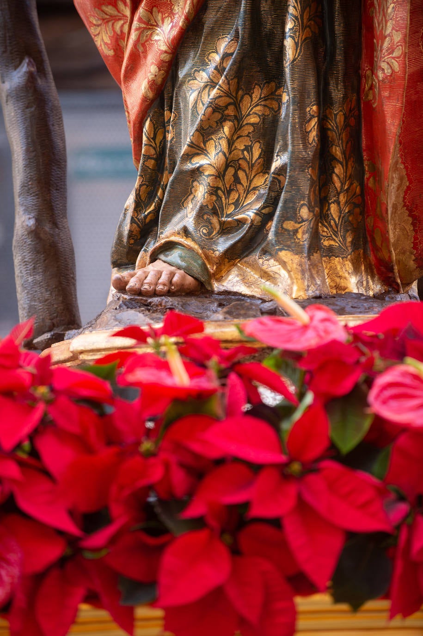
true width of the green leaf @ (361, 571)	5 cm.
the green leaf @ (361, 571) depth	92 cm.
